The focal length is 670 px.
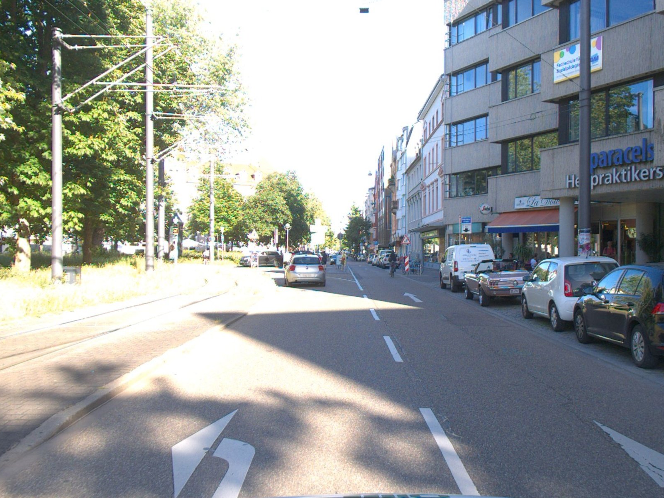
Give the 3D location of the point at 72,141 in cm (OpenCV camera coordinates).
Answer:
(-857, -338, 2254)

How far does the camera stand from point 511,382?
825 cm

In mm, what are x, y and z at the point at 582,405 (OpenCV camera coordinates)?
(2662, 1580, 7011)

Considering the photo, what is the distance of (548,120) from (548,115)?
0.71ft

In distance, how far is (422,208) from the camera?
239 feet

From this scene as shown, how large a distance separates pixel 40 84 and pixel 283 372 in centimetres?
1847

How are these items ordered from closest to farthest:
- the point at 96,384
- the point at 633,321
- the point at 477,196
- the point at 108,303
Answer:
the point at 96,384, the point at 633,321, the point at 108,303, the point at 477,196

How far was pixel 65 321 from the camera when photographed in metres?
14.1

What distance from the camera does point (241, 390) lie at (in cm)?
744

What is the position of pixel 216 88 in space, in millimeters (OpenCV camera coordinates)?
(-3205, -4264, 18801)

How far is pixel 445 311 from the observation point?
17.7 metres

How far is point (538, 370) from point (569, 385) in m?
1.00

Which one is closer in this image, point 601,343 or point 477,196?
point 601,343

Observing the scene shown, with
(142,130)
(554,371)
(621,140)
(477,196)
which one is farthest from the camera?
(477,196)

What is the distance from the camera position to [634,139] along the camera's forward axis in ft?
77.7

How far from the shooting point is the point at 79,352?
381 inches

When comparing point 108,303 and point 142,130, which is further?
point 142,130

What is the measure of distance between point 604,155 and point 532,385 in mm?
19349

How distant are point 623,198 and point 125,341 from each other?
24.0m

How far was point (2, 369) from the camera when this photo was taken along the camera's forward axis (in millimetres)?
8351

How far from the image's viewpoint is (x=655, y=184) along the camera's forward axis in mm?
22934

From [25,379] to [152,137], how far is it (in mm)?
22539
